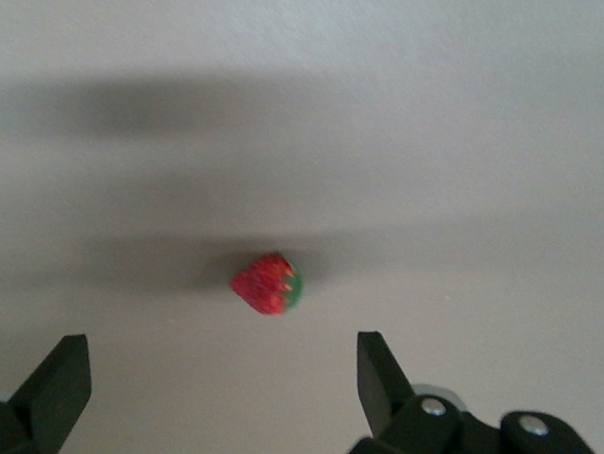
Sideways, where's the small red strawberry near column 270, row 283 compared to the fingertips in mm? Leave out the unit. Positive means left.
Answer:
-21
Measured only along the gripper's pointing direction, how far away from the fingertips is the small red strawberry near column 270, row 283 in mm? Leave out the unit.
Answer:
86
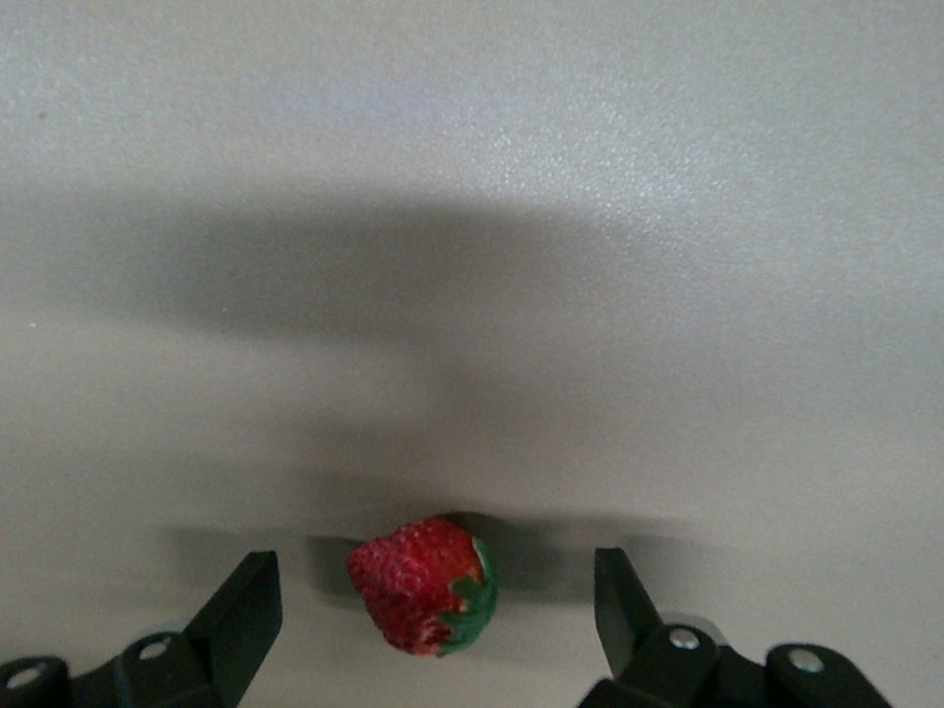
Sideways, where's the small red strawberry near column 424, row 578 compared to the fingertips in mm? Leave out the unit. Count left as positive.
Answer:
2
